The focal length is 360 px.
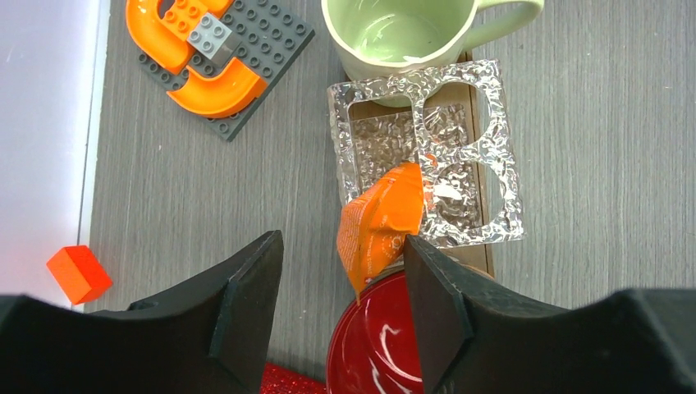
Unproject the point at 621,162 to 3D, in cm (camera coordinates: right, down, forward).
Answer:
(21.4, -2.7, 27.4)

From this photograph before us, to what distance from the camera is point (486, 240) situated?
0.618ft

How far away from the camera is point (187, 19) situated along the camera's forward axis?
31.4 centimetres

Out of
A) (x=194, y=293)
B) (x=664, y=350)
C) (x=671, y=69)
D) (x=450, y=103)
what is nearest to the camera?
(x=664, y=350)

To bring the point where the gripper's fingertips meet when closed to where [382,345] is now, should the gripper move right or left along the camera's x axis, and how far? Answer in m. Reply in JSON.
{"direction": "right", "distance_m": 0.020}

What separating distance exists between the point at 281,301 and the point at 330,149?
142mm

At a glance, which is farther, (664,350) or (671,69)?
(671,69)

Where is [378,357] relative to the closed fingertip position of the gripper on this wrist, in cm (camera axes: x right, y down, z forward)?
(1.8, 6.0, 2.4)

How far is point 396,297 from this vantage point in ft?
0.551

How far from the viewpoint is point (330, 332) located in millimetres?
307

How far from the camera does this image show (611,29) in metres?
0.280

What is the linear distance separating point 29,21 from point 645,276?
55.7 centimetres

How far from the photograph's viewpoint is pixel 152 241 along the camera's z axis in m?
0.341

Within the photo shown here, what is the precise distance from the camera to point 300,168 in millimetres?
318

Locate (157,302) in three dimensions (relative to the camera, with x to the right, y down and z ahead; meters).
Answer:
(-0.041, 0.023, 0.075)

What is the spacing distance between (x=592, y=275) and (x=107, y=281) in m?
0.431

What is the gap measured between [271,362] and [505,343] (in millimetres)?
301

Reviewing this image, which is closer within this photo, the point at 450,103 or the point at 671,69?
the point at 450,103

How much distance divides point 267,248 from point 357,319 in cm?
7.0

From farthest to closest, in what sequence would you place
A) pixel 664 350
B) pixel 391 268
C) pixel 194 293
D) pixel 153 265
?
pixel 153 265 → pixel 391 268 → pixel 194 293 → pixel 664 350

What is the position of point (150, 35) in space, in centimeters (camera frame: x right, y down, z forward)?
(-18.0, -14.8, 32.1)

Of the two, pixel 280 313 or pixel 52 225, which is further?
pixel 52 225

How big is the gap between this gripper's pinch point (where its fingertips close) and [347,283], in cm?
16.6

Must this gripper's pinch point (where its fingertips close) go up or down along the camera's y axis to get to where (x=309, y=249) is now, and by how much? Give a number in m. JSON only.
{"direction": "down", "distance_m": 0.028}

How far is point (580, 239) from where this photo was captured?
276mm

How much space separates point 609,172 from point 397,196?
0.213 m

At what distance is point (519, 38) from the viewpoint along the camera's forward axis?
292mm
